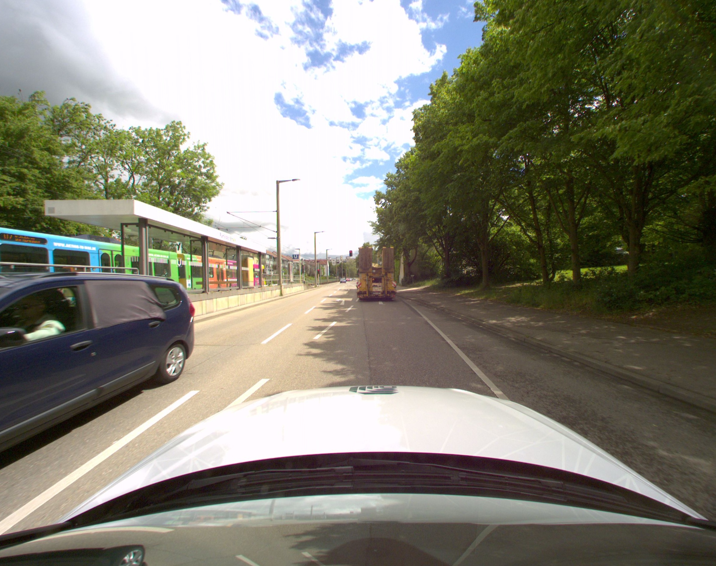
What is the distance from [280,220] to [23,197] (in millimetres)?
13919

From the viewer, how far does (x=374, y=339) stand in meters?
7.30

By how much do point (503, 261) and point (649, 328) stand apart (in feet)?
68.5

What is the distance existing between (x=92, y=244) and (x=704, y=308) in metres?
21.4

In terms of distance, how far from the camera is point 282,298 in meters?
22.1

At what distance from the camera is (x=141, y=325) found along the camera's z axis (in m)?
3.94

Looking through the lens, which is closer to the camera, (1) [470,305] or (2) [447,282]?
(1) [470,305]

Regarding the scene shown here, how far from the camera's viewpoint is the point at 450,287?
25.4 meters

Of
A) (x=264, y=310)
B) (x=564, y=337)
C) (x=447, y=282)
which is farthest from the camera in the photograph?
(x=447, y=282)

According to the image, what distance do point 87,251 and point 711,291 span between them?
21.7m

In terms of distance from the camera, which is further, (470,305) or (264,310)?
(264,310)

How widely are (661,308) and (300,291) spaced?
94.1ft

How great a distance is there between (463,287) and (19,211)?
2822 cm

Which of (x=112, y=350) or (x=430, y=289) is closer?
(x=112, y=350)

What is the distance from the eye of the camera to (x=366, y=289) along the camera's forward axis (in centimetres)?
2068

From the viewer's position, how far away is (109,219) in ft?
28.8

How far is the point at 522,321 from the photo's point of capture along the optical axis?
8.57 meters

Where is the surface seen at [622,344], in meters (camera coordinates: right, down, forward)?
(5.08, 1.17, 5.39)

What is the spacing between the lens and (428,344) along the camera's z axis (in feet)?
21.6

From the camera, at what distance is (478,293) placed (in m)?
17.9

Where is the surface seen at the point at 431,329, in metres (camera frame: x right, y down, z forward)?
(2.22, 1.35, 8.62)

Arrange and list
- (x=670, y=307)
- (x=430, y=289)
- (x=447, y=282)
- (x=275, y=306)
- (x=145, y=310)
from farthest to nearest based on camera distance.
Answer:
(x=430, y=289)
(x=447, y=282)
(x=275, y=306)
(x=670, y=307)
(x=145, y=310)

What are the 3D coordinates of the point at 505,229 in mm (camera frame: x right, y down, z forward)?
(11046, -3977, 21187)
